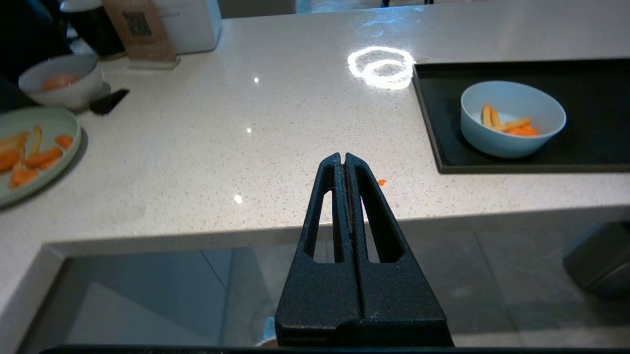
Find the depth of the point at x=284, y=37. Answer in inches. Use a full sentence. The camera is separated from the point at x=284, y=37 by 26.8 inches.
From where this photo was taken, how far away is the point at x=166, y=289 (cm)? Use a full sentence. The depth of the point at x=166, y=289 is 63.3 centimeters.
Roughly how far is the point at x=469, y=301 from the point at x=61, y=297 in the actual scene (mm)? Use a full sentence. The distance of the point at x=469, y=301 from the point at x=61, y=297 is about 1118 millimeters.
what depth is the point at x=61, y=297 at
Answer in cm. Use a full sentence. Looking through the camera, the point at x=61, y=297 is about 39.9 centimeters away.
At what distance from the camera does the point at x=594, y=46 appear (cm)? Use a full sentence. The point at x=594, y=46 has a depth from the camera of 59.7 centimeters.
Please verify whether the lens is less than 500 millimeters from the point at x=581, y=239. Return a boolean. False
